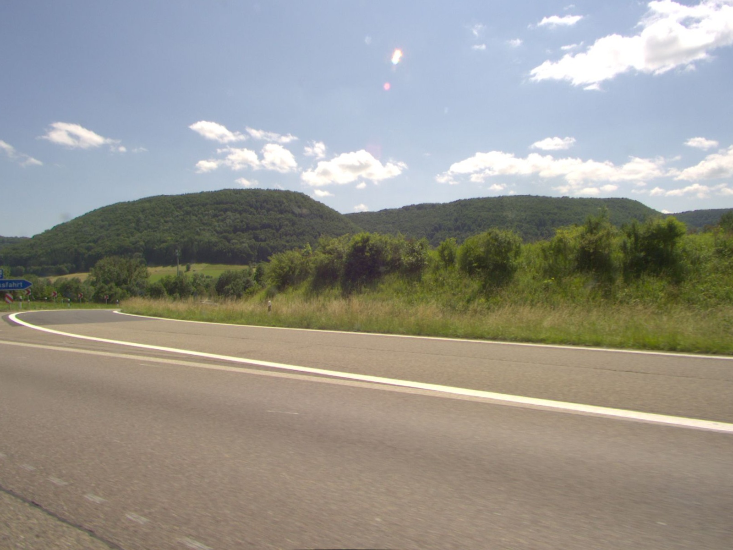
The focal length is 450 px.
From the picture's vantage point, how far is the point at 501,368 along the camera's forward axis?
840 cm

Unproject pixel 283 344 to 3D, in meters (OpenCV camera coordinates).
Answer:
(-2.25, 1.80, 12.00)

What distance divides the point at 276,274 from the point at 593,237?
24.6 meters

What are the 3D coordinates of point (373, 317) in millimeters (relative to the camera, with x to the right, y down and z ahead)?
(242, 1482, 16227)

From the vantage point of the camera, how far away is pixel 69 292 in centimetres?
4849

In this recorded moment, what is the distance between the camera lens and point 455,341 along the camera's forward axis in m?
12.9

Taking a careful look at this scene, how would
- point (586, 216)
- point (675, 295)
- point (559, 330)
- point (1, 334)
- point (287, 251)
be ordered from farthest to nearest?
point (287, 251), point (586, 216), point (675, 295), point (1, 334), point (559, 330)

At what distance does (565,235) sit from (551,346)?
16.4 meters

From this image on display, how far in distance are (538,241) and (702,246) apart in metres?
7.84

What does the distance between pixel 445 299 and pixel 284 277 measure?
53.0 ft

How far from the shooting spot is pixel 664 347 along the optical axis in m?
10.9

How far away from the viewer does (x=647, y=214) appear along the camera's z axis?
24.8 meters

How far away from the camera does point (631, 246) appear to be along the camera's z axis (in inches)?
1035

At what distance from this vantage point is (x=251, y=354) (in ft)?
32.5

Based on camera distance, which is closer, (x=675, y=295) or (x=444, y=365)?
(x=444, y=365)

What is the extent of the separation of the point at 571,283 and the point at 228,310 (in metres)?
18.2

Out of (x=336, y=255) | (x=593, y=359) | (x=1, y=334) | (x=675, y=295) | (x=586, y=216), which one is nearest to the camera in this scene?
(x=593, y=359)

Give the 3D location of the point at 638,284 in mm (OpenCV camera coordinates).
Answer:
(13554, 495, 23209)

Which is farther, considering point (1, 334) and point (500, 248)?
point (500, 248)

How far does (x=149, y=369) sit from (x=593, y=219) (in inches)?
998

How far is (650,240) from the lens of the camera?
2463 centimetres

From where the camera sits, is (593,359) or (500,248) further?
(500,248)

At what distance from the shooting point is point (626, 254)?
976 inches
